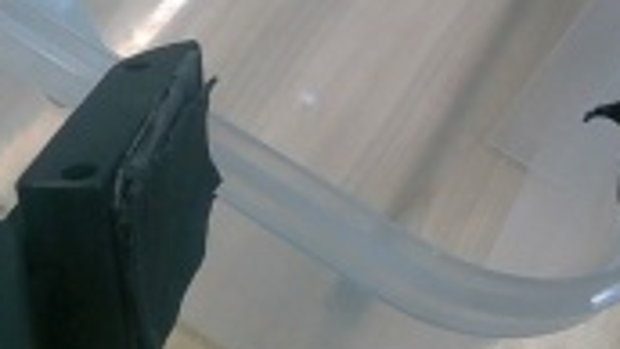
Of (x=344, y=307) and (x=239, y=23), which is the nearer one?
(x=344, y=307)

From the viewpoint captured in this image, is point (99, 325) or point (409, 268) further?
point (409, 268)

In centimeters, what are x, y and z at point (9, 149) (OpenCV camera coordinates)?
(-6.5, -0.6, 17.3)

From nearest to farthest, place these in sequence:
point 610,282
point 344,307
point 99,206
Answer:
point 99,206 → point 610,282 → point 344,307

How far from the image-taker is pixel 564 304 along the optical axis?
105 mm

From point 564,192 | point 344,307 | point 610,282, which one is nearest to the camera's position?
point 610,282

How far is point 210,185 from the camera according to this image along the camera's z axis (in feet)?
0.339

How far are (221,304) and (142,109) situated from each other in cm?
8.9

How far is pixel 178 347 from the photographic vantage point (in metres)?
0.197

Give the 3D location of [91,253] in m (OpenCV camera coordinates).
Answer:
(-0.021, 0.007, 0.077)

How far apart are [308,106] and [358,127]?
0.054ft

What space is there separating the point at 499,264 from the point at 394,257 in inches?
4.92

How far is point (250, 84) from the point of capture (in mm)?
233

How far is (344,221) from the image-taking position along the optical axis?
0.105 metres

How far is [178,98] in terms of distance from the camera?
93mm

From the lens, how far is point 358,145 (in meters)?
0.231

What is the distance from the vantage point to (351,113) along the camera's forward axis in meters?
0.235

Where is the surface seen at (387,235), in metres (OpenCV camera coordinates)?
(0.010, 0.008, 0.104)

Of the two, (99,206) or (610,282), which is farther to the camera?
(610,282)

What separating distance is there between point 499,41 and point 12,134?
159 millimetres

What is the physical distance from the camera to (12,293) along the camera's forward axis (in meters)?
0.068

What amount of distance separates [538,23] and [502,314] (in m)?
0.183

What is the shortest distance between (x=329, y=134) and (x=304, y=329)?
0.278ft
